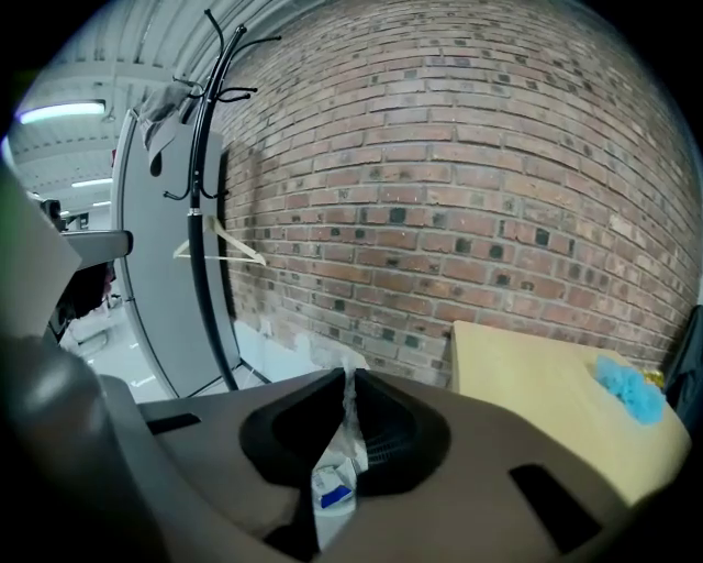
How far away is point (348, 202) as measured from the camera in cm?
46.2

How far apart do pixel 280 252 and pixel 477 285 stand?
68.0 cm

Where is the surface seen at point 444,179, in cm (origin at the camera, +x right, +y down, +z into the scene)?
(22.9, -26.3, 33.4)

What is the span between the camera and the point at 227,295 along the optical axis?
984mm

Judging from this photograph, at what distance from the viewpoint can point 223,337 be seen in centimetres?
89.4

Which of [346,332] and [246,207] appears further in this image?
[246,207]

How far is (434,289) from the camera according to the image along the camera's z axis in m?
0.414

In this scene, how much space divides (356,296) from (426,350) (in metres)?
0.276

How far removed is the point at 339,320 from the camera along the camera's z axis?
1.910 feet

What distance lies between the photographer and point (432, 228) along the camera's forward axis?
1.254ft

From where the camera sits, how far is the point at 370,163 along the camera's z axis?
0.401 m

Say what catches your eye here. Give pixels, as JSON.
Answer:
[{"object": "thin white wrapper", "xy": [348, 412]}]

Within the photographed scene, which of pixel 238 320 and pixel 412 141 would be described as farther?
pixel 238 320

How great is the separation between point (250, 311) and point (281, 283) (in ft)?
1.234

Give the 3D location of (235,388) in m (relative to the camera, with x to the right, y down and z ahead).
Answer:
(-0.525, 0.464, 0.595)

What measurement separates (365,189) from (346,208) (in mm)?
78

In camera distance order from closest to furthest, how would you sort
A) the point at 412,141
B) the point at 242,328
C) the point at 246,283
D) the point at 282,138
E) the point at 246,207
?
the point at 412,141
the point at 282,138
the point at 246,207
the point at 246,283
the point at 242,328

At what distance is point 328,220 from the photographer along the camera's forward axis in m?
0.505
